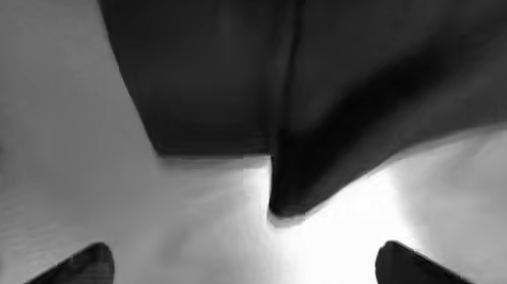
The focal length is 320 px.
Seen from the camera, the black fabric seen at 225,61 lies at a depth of 160 millimetres.
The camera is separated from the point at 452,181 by 208 millimetres.
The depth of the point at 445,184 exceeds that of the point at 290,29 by 56 millimetres.
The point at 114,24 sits 148 millimetres from the camera.
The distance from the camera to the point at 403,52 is 158 millimetres.
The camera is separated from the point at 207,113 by 175 millimetres.
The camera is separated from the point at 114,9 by 145 millimetres.
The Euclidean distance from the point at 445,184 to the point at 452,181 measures 5 millimetres.
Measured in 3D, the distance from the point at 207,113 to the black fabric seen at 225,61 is 31 millimetres.
